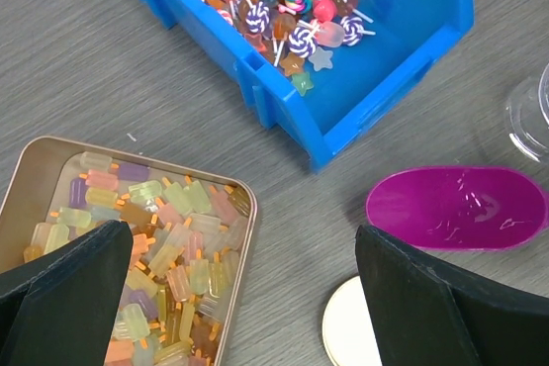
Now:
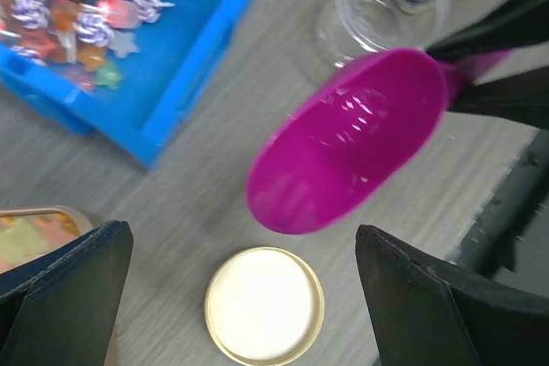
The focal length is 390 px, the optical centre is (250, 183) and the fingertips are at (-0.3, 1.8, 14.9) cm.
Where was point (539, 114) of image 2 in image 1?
out of view
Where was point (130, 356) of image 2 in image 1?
[246, 326]
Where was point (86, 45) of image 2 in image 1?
[291, 53]
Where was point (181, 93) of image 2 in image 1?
[365, 113]
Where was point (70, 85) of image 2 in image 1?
[291, 86]
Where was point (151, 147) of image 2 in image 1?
[328, 153]
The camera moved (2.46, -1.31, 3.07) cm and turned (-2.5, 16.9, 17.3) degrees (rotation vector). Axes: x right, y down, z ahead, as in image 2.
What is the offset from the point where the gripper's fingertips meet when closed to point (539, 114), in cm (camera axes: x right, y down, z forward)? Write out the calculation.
In image 1: out of view, so can't triangulate
Depth by eye ≈ 16.8 cm
Right of the camera ≈ 12.7 cm
Down from the camera ≈ -3.0 cm
Offset = (right, down, depth) − fingertips = (12.7, -3.0, 16.8) − (-0.3, 1.8, 14.9) = (13.0, -4.8, 1.9) cm
Between the fingers? no
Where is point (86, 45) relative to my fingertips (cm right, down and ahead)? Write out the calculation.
In image 1: (291, 53)
Lens distortion: small
Without the rotation = (291, 53) rotated by (2.5, -16.9, -17.3) degrees = (131, 41)
Parallax in x = 131 − 86 = 45 px
Pixels from centre = 131 − 250 = -119 px
Depth = (focal length × move right − pixels from centre × move ahead) / parallax = (390 × 2.46 − (-119) × 3.07) / 45 = (959.4 − (-365.33)) / 45 = 1324.73 / 45 = 29.4 cm
Right of the camera ≈ -12.4 cm
Down from the camera ≈ -10.5 cm
Offset = (right, down, depth) − fingertips = (-12.4, -10.5, 29.4) − (-0.3, 1.8, 14.9) = (-12.1, -12.3, 14.5) cm
Between the fingers? no
